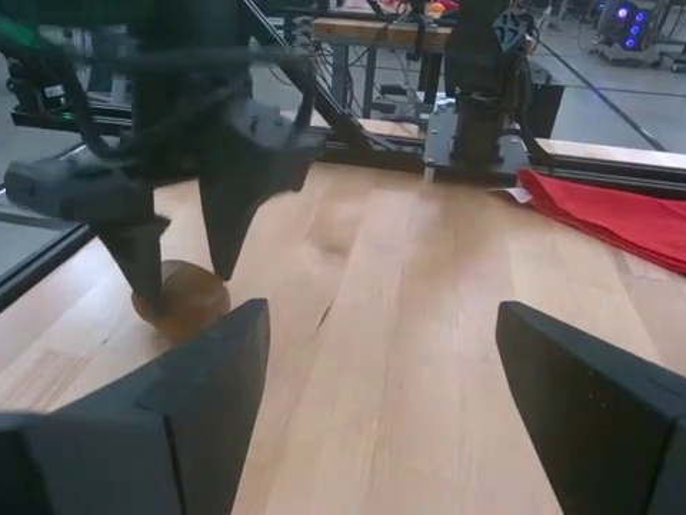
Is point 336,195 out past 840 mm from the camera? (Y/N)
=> N
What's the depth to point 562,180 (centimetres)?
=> 54.2 cm
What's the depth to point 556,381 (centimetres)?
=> 8.3 cm
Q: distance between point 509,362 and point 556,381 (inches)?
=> 0.7 in
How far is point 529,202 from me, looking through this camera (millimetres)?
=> 512 mm
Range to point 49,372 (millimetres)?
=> 290 mm
